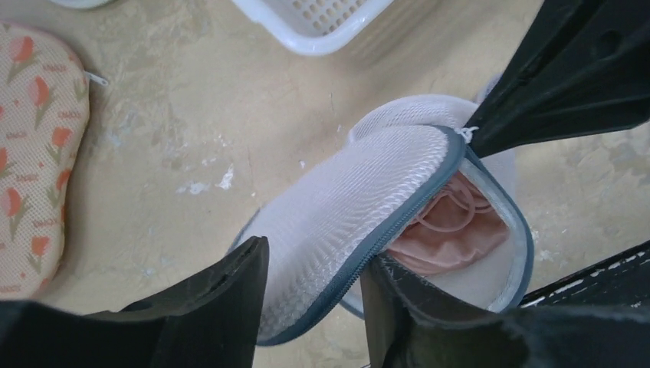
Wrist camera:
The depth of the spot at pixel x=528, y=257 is 18.4 centimeters.
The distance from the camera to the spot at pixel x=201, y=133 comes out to 36.9 centimeters.
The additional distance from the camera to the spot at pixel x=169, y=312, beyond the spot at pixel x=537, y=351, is 3.4 centimeters.
